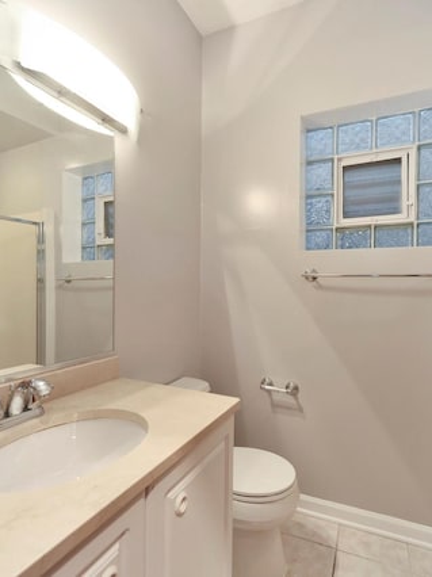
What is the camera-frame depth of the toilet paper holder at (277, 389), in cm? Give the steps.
Edges: (259, 383), (299, 390)
Actual size across the view ≈ 21.9 cm
Size in the image = √((299 - 259)² + (390 - 383)²) = 41 px
Focal length ≈ 330 px
Depth = focal length · actual size / size in the image = 330 · 21.9 / 41 = 176.3 cm
